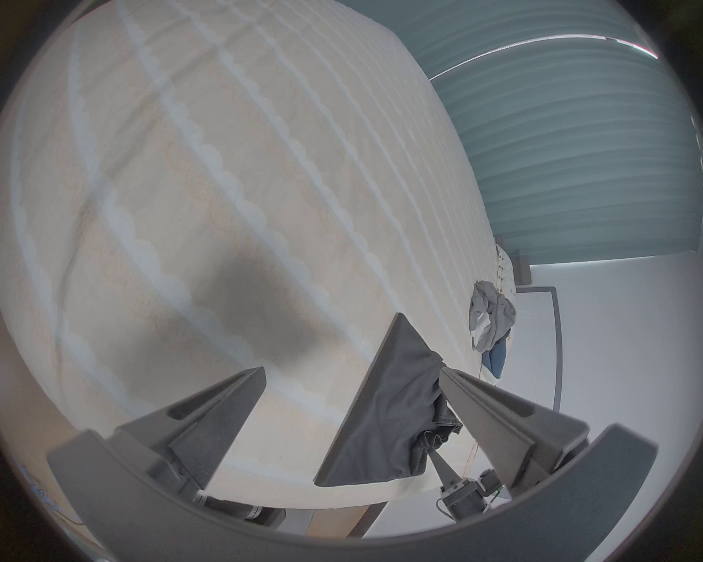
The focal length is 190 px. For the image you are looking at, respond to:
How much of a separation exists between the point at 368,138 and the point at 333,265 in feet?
0.65

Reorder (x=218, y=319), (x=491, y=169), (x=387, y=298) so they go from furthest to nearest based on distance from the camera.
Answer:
1. (x=491, y=169)
2. (x=387, y=298)
3. (x=218, y=319)

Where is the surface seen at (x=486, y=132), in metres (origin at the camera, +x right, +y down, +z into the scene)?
(0.900, -0.984, 0.870)

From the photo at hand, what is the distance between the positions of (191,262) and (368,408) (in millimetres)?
212

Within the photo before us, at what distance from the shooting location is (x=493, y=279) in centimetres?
88.7

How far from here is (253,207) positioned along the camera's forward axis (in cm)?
13.0

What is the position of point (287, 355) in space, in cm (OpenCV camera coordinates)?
(-5.0, 5.9, 14.2)

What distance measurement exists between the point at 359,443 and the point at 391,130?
467 millimetres

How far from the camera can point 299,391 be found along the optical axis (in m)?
0.14

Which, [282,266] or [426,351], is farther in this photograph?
[426,351]

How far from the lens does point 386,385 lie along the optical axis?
0.663 feet

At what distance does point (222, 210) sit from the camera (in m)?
0.11

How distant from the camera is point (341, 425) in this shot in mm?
172

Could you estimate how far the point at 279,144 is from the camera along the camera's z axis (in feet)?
0.47

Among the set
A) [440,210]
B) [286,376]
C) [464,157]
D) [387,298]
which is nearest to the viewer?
[286,376]

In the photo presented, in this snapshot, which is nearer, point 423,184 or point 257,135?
point 257,135

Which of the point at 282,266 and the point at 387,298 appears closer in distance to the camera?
the point at 282,266

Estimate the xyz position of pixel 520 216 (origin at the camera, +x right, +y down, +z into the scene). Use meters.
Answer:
(1.353, -0.517, 1.140)

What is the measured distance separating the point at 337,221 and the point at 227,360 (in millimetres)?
153

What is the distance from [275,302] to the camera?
13.9 centimetres

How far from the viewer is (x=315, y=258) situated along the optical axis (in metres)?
0.17

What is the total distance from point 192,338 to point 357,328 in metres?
0.15

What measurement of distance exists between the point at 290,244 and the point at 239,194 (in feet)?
0.18
